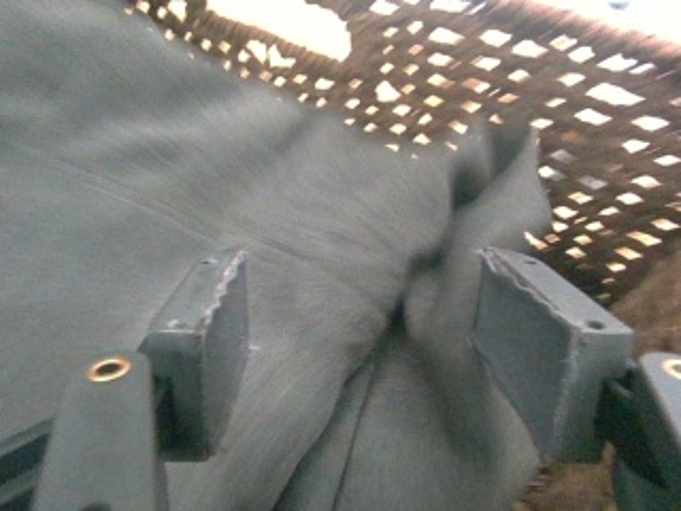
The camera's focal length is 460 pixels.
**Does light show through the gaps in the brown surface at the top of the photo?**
Yes, it does.

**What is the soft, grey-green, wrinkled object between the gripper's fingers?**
A piece of fabric.

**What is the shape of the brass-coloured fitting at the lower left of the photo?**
It is shaped like a round ring.

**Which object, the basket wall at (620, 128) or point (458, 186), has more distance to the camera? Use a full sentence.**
For the basket wall at (620, 128) versus point (458, 186), the deeper object is point (458, 186).

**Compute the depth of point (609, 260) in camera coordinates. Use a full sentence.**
From the lens, point (609, 260) is about 20.5 cm away.

